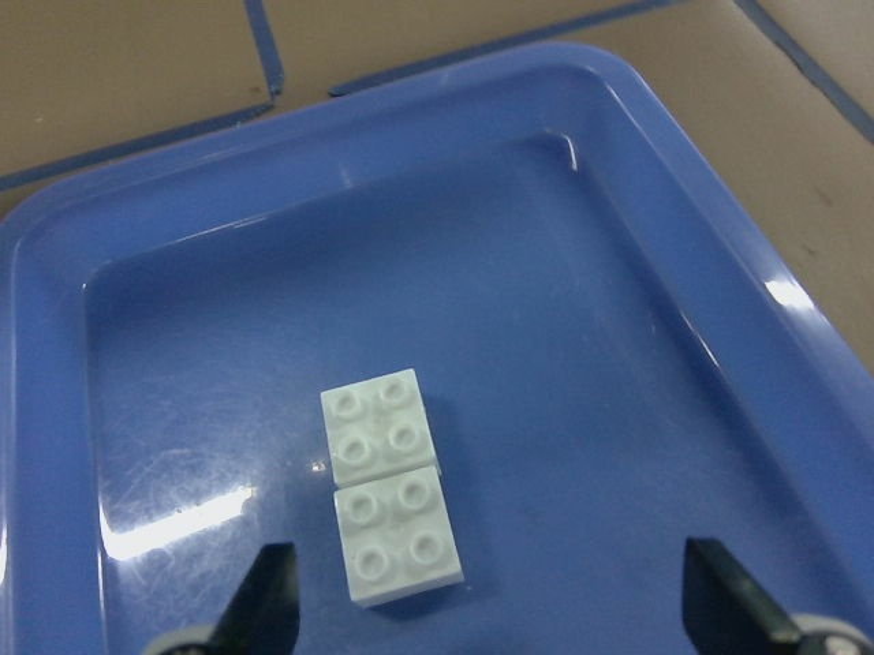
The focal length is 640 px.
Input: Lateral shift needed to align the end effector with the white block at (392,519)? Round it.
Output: left 1 in
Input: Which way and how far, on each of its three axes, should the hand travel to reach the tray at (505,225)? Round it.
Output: right 1 in, up 3 in, forward 4 in
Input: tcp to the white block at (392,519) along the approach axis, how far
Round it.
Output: 1 in
